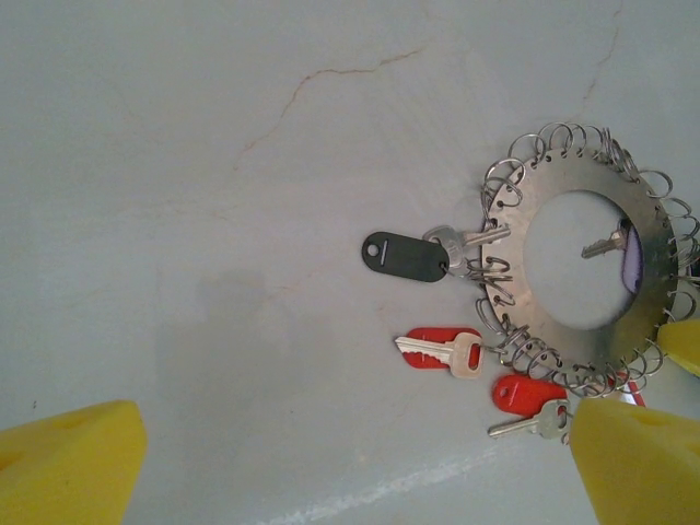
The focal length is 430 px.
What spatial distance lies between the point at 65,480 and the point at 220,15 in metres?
0.22

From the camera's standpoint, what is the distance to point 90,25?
200mm

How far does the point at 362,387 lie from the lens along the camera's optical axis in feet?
0.73

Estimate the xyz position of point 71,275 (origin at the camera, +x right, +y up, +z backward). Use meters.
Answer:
(-0.125, -0.006, -0.192)

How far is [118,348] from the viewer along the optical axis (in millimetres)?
195

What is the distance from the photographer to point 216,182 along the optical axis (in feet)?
0.69

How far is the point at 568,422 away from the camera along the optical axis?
25.2 cm

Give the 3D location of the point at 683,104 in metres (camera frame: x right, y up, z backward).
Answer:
(0.230, 0.109, -0.295)

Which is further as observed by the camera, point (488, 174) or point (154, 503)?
point (488, 174)

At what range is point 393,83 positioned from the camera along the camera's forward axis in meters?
0.24

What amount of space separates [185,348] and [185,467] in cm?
5.5

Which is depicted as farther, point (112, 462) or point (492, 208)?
point (492, 208)

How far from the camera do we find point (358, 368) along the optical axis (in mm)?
223

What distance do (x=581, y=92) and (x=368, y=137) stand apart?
14.9 cm

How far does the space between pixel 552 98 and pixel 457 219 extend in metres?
0.10

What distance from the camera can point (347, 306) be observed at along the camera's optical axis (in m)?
0.22

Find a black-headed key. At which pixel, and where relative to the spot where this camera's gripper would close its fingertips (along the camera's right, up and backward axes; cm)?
(405, 257), offset (2.8, 3.7, -13.7)

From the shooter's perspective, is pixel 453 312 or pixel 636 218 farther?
pixel 636 218
